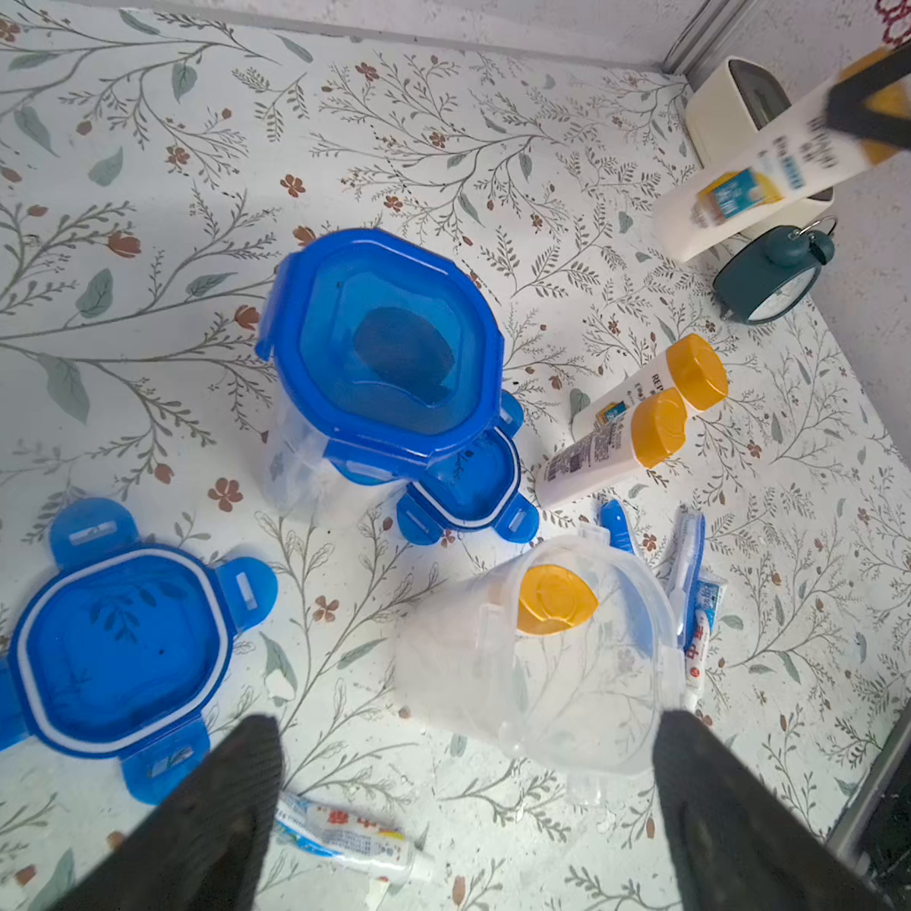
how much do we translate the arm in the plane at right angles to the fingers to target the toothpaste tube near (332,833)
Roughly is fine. Left: 69 mm; down: 168 mm
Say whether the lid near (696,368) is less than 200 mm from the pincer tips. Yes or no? No
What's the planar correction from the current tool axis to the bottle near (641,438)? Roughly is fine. Right: 85 mm; down: 30 mm
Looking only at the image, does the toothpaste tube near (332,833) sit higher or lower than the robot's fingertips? Lower
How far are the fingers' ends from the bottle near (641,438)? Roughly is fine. 205 mm
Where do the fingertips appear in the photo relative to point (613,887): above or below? Above
